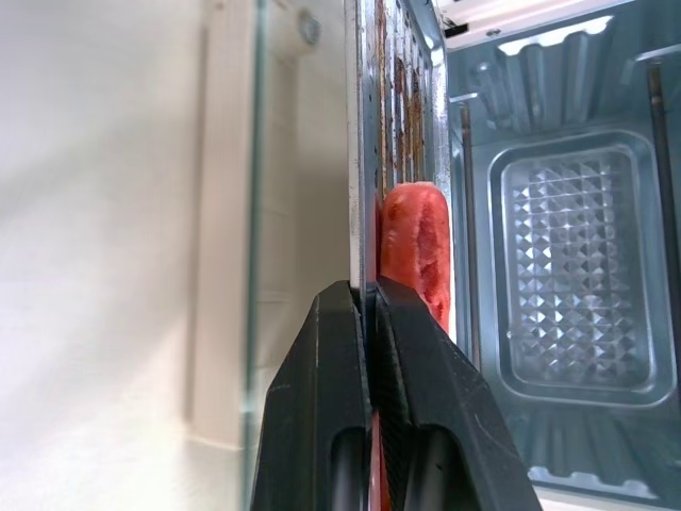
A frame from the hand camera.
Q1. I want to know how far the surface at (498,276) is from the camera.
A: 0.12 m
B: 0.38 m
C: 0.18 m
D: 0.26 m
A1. B

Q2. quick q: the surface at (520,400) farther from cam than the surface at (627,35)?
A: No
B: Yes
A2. B

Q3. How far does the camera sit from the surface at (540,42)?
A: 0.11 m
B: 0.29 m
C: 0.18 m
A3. B

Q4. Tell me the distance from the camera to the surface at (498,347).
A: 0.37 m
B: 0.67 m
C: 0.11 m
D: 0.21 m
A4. A

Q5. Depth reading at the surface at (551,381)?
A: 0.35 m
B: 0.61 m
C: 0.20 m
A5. A

